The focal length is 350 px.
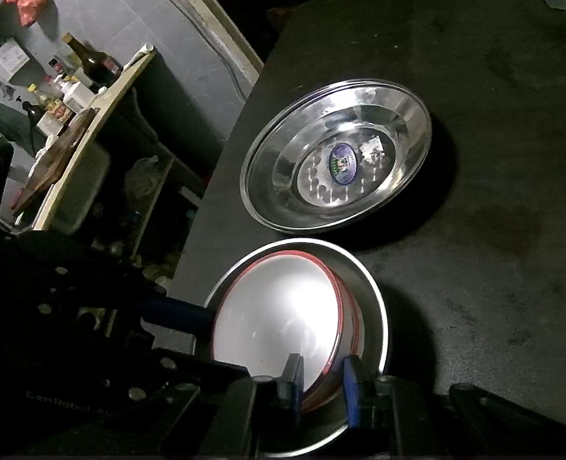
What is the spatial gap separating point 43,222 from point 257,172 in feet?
2.609

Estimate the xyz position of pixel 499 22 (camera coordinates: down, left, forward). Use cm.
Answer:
(-25.9, -24.2, 31.7)

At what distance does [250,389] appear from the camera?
8.7cm

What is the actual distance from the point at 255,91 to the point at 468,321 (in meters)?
0.401

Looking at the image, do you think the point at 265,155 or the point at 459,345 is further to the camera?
the point at 265,155

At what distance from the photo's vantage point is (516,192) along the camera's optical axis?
215 mm

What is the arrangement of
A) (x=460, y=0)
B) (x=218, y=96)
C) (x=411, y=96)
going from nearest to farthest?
(x=411, y=96), (x=460, y=0), (x=218, y=96)

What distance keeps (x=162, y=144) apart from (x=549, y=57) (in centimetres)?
127.2

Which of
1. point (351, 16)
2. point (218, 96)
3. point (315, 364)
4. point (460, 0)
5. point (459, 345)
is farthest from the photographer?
point (218, 96)

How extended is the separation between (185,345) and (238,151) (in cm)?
22.3

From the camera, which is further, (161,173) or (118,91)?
(161,173)

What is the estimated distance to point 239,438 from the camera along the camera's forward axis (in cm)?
6.2

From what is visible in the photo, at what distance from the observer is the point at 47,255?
17.2 cm

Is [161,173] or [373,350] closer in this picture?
[373,350]

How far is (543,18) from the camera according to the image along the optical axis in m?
0.288

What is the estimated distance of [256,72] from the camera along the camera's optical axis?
1.086 m

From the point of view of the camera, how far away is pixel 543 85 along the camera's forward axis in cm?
24.5

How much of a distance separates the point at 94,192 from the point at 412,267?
109.1cm

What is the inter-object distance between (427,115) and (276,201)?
0.138m

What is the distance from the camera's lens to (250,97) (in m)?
0.467

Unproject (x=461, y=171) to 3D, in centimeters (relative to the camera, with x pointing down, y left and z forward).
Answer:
(-4.8, -13.3, 24.7)

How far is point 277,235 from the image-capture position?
30.5cm

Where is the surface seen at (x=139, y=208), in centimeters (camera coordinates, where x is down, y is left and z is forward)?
(-9.1, 52.6, 124.8)
